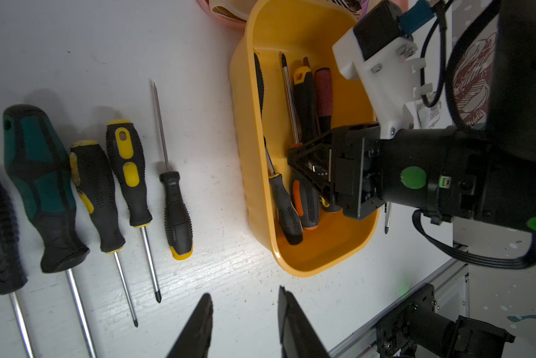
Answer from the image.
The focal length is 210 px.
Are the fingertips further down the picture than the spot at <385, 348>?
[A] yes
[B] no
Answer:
[B]
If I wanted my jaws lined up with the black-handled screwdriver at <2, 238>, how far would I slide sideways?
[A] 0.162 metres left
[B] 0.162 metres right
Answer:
[A]
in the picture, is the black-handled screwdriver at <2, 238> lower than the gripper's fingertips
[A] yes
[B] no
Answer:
[B]
